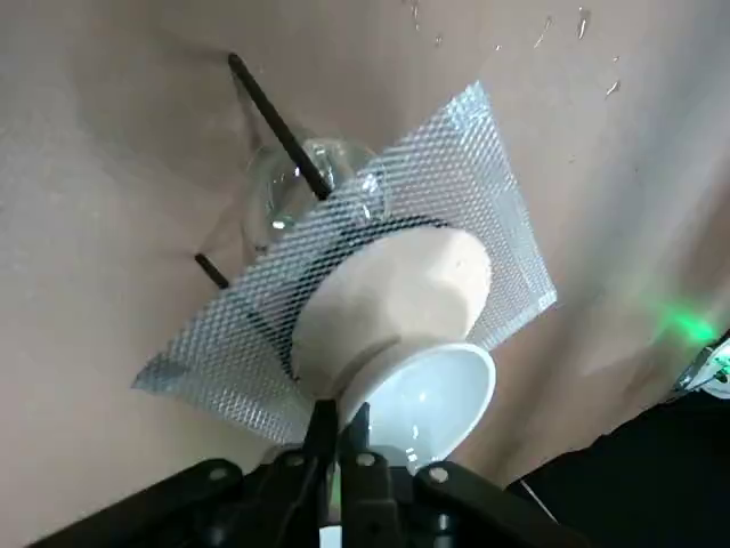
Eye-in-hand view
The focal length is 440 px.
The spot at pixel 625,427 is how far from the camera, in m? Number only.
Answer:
1.004
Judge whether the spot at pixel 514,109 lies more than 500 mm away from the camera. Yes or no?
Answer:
No.
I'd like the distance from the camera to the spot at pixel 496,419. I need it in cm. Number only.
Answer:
61.2
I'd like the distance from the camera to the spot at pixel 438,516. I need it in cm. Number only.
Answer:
9.8
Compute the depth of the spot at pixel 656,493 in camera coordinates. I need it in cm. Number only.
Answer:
91.3
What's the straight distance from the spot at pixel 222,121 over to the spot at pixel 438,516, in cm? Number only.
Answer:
19.6
